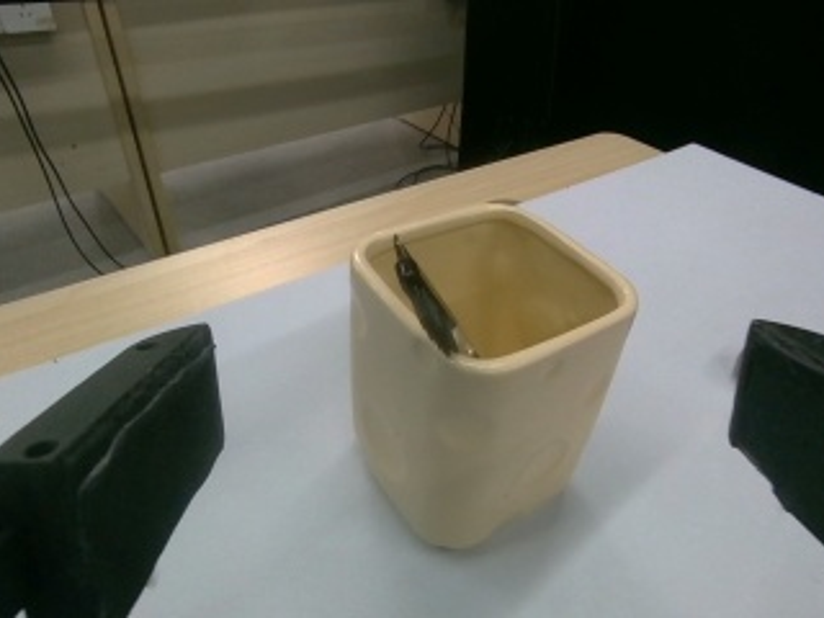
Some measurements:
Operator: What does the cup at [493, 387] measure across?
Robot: roughly 9 centimeters
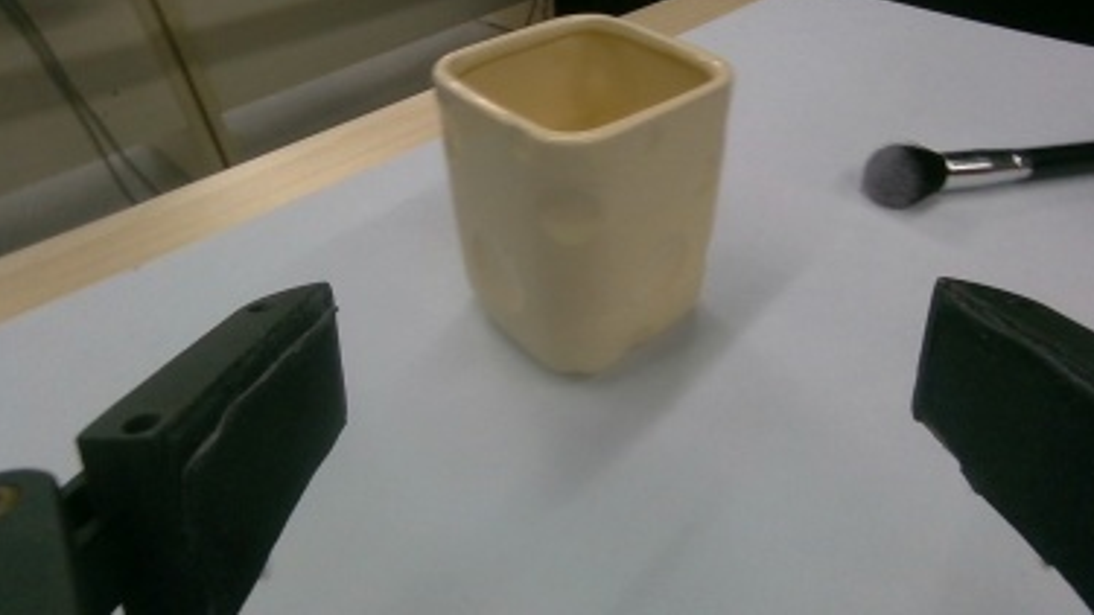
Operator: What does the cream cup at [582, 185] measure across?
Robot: roughly 10 centimeters
